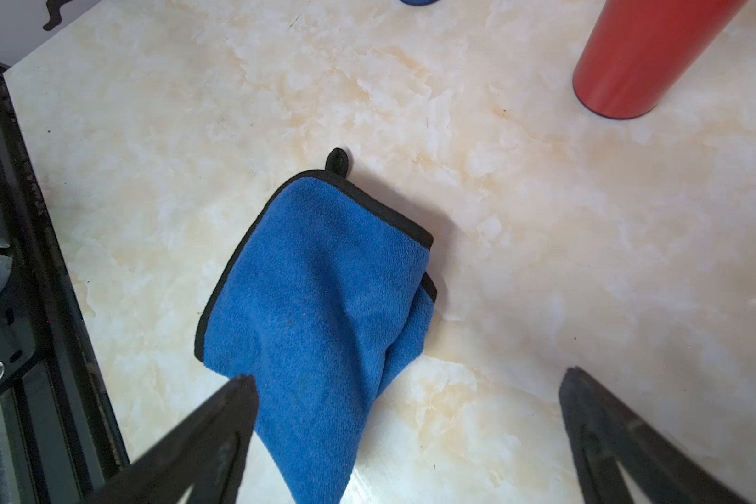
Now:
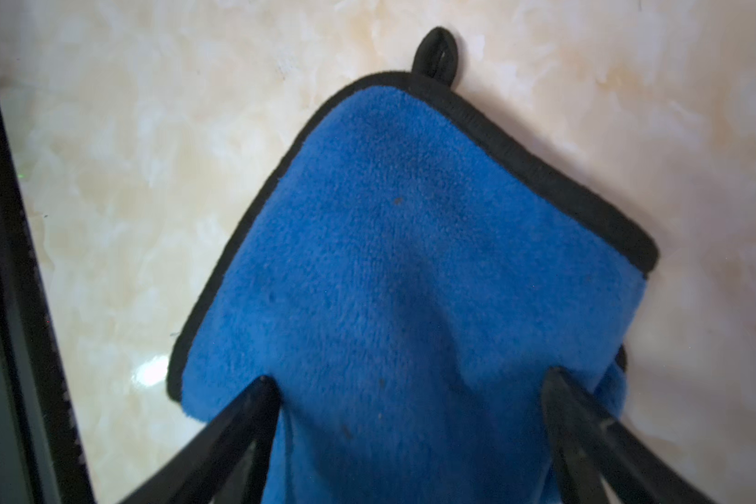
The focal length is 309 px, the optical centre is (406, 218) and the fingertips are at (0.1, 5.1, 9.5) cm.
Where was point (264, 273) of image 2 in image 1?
[251, 266]
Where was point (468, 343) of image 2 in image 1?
[348, 289]
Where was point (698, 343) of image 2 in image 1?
[466, 272]
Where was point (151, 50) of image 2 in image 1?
[167, 168]
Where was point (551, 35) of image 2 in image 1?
[390, 141]
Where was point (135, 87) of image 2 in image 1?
[156, 191]
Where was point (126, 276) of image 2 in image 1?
[152, 308]
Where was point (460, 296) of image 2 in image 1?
[344, 267]
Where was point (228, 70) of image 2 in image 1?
[219, 175]
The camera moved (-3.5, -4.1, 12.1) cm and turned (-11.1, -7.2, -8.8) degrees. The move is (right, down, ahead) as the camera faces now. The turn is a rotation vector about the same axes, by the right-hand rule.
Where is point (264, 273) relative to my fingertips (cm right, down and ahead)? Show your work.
Same point in image 1: (251, 266)
Lens distortion: small
Without the rotation = (251, 266) rotated by (11.1, 7.2, 8.8) degrees = (297, 185)
Disparity in y = 185 − 273 = -88 px
Pixels from centre = 185 − 218 = -33 px
Depth = (focal length × move down − pixels from centre × move ahead) ÷ disparity = (309 × (-4.1) − (-33) × 12.1) ÷ (-88) = (-1266.9 − (-399.3)) ÷ (-88) = -867.6 ÷ (-88) = 9.9 cm
Right of the camera ≈ -4.5 cm
Down from the camera ≈ 1.6 cm
Offset = (right, down, depth) − fingertips = (-4.5, 1.6, 9.9) − (0.1, 5.1, 9.5) = (-4.6, -3.5, 0.4) cm
Between the fingers? no
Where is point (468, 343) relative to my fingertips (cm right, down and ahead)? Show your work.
Same point in image 1: (348, 289)
Lens distortion: small
Without the rotation = (348, 289) rotated by (11.1, 7.2, 8.8) degrees = (383, 221)
Disparity in y = 221 − 343 = -122 px
Pixels from centre = 221 − 218 = 3 px
Depth = (focal length × move down − pixels from centre × move ahead) ÷ disparity = (309 × (-4.1) − 3 × 12.1) ÷ (-122) = (-1266.9 − 36.3) ÷ (-122) = -1303.2 ÷ (-122) = 10.7 cm
Right of the camera ≈ 2.2 cm
Down from the camera ≈ 4.0 cm
Offset = (right, down, depth) − fingertips = (2.2, 4.0, 10.7) − (0.1, 5.1, 9.5) = (2.1, -1.1, 1.2) cm
Between the fingers? no
